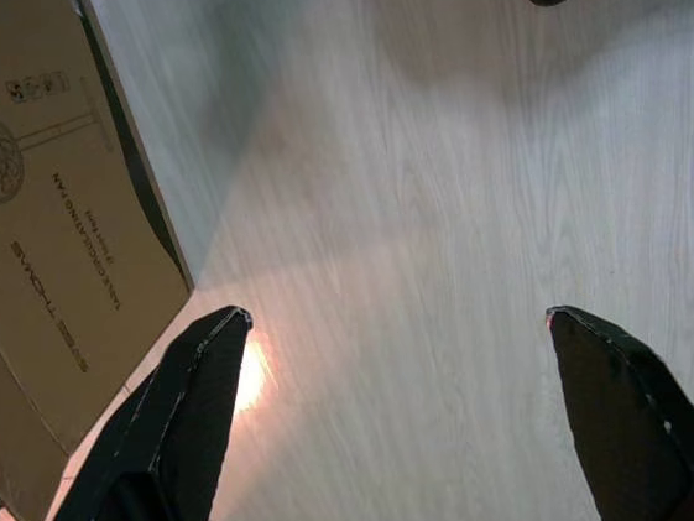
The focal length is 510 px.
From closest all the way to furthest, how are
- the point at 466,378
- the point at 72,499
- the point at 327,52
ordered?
the point at 72,499 < the point at 327,52 < the point at 466,378

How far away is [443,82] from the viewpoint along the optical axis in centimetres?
57.5

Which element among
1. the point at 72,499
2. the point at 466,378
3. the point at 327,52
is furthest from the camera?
the point at 466,378

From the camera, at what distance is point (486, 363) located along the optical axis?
0.742 metres

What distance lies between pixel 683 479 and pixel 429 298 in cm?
64.0

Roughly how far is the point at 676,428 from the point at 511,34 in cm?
56.0

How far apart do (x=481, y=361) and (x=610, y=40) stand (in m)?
0.447

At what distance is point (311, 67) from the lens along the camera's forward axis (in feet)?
1.913

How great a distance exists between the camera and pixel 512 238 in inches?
25.53

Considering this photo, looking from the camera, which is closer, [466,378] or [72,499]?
[72,499]

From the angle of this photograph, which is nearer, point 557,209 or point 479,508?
point 557,209

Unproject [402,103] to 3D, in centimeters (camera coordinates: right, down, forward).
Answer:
(6.5, -18.4, 59.3)

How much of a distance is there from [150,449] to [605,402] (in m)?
0.071

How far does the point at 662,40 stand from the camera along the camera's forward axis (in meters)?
0.521

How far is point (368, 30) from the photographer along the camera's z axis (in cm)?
55.7

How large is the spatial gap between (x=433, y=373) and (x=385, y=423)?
0.442 ft

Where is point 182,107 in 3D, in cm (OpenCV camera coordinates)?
(-20.0, -18.7, 62.3)

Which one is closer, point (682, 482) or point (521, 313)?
point (682, 482)

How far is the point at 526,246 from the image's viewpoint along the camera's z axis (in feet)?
2.136

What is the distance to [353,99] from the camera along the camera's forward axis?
59.6cm

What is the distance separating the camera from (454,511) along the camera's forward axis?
0.894m

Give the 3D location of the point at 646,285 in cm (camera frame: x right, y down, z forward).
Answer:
(39.7, 3.3, 65.3)

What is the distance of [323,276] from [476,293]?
0.214 meters
